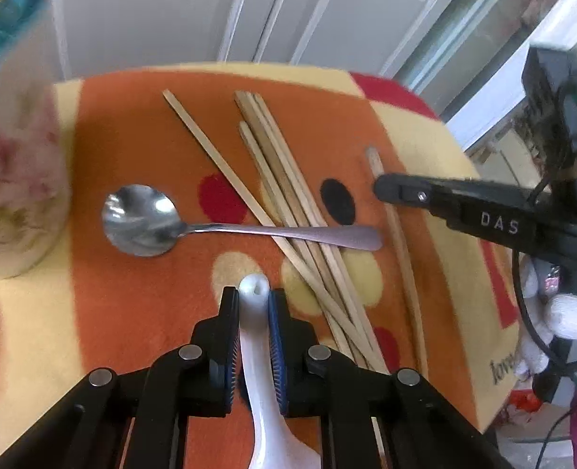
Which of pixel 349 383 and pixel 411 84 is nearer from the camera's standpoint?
pixel 349 383

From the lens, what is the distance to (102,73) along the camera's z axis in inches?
14.21

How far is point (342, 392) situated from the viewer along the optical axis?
0.064 meters

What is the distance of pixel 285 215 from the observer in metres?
0.174

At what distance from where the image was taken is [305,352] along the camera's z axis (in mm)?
81

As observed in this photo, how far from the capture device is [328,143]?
0.220m

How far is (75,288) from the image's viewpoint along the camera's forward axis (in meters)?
0.116

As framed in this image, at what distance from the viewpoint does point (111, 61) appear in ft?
1.156

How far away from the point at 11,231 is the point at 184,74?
0.177 metres

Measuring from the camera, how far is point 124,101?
0.546ft

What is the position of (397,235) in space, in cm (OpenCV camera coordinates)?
(8.3, 0.1, 20.9)

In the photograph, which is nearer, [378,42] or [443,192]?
[443,192]

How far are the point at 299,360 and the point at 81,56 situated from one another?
506 mm

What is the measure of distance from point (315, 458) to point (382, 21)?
720 mm

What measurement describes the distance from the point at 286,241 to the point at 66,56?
455mm

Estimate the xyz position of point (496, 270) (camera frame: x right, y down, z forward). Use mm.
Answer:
(230, 39, 259)

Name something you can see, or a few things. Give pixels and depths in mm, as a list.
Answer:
- white ceramic spoon (270, 440): 113 mm
- steel spoon (180, 227): 147 mm
- table (33, 322): 100 mm

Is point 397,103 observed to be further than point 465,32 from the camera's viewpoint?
No
